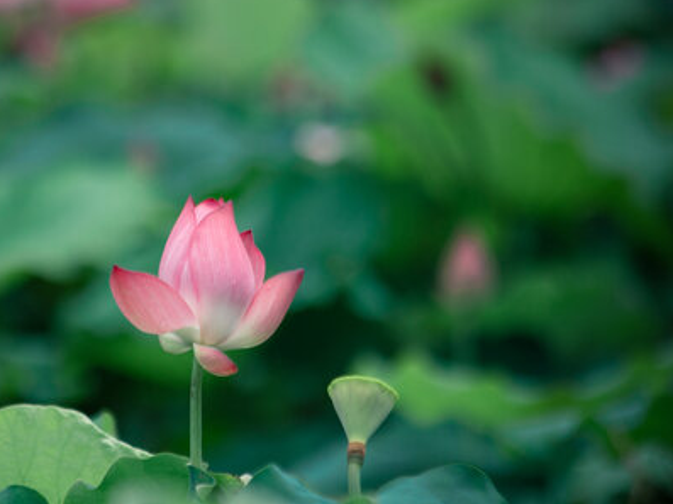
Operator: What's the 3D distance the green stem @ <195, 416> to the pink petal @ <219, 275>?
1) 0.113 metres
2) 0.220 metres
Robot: 1)
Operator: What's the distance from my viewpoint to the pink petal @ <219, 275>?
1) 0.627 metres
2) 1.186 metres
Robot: 2)
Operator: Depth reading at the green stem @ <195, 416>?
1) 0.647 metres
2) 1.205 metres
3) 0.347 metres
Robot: 2)
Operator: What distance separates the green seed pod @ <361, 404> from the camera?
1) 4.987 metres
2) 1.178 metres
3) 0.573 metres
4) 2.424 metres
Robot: 2)
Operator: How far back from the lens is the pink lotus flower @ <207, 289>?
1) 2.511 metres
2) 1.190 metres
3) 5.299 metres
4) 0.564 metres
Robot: 2)
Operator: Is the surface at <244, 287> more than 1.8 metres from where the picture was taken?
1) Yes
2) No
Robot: 2)
